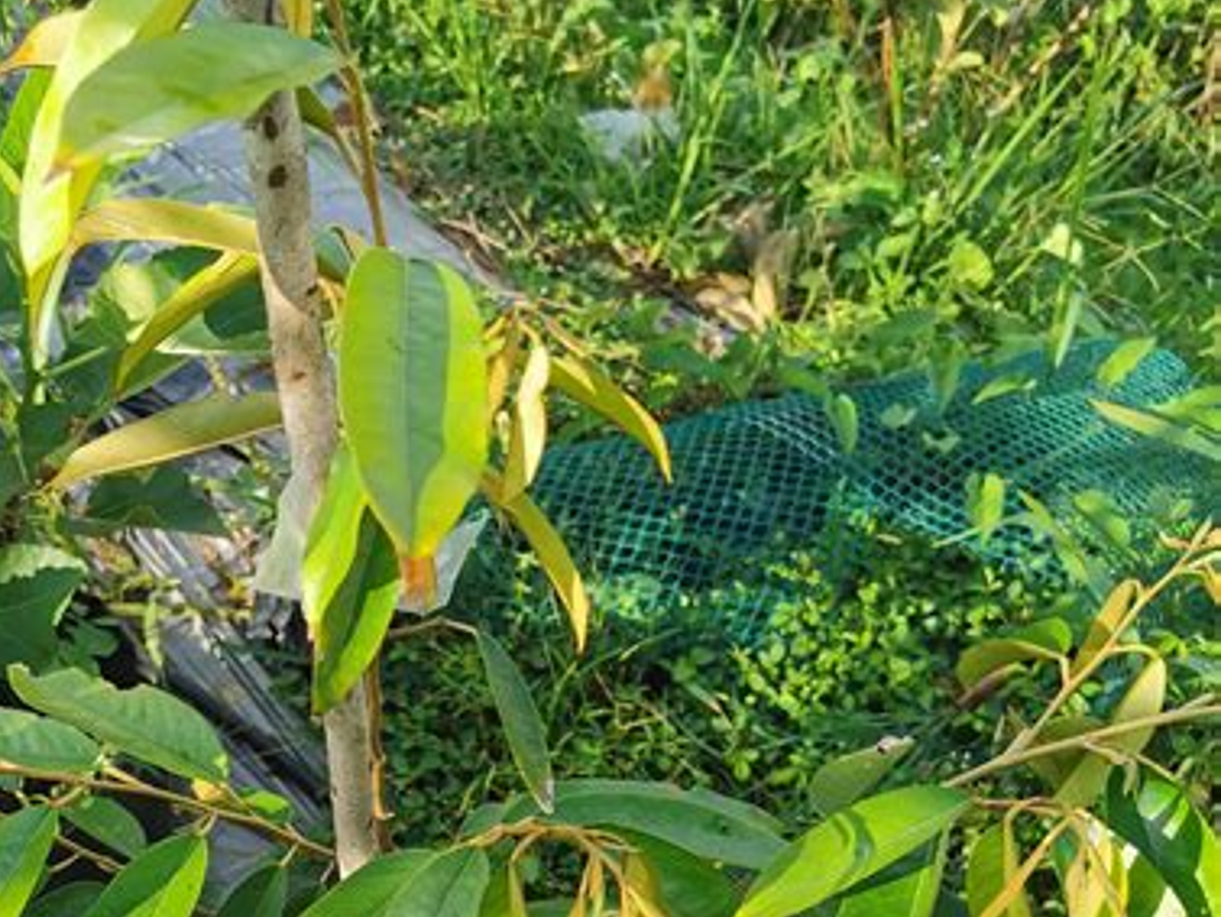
The physical length of the yellow-green leaf at x=412, y=393 comes to roughly 127 mm.
To grasp the yellow-green leaf at x=412, y=393, the gripper must open about 59 mm.
The camera sees the elongated glossy leaf at x=102, y=37 at a depth of 1020 mm.
